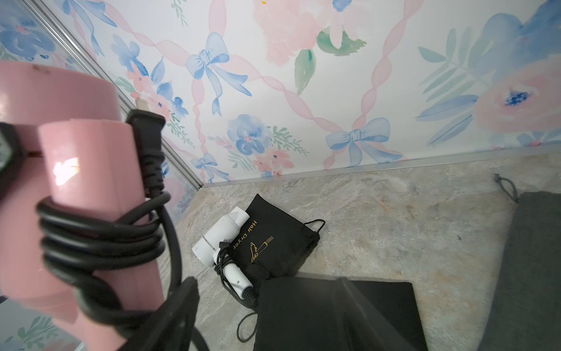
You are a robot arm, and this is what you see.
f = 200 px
Is the white dryer seen at 223,235 found on the right side of the jaws from the camera's view? (yes/no)
No.

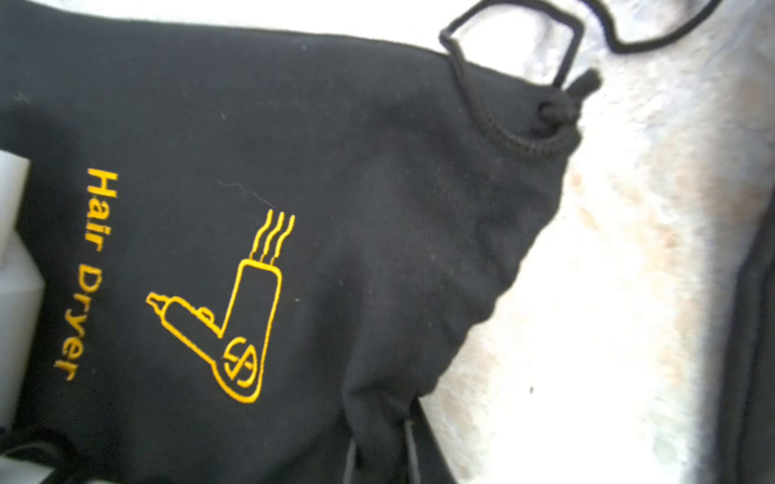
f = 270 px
Is the drawstring seen at 481,122 found on the right side of the jaws from the camera's view? (yes/no)
Yes.

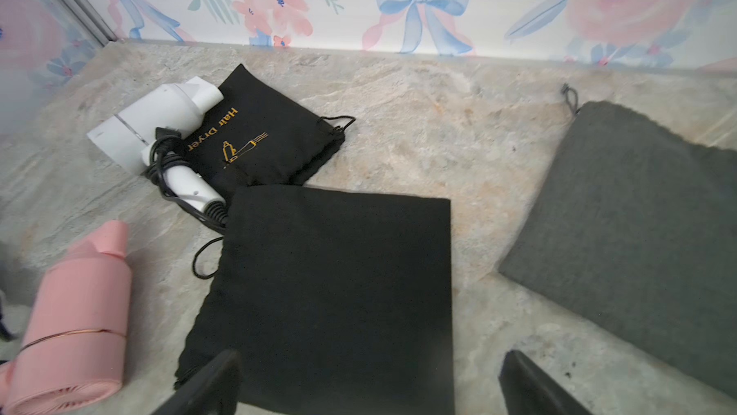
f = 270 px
Is the pink dryer seen at 80,323 found on the right side of the jaws from the camera's view? (yes/no)
No.

